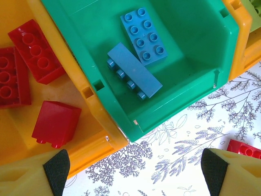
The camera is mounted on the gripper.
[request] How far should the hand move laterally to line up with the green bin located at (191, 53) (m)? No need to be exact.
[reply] 0.06 m right.
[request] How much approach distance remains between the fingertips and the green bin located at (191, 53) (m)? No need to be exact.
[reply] Around 0.11 m to go.
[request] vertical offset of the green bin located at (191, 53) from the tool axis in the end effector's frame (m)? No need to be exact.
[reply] You need 0.04 m up.
